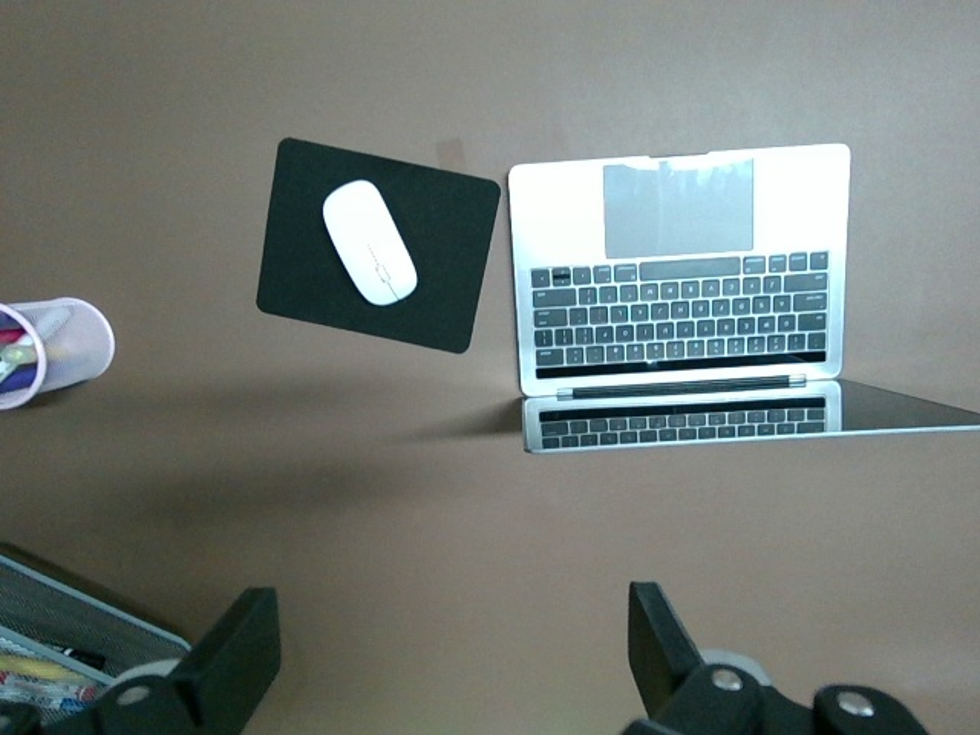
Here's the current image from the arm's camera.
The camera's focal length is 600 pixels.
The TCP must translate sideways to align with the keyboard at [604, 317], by 11.1 cm to the right.
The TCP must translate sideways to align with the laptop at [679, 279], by 17.9 cm to the right.
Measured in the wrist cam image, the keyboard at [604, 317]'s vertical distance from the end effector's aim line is 8.0 cm up.
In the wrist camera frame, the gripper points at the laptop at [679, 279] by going up.
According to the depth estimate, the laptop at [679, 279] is 54.4 cm from the camera.
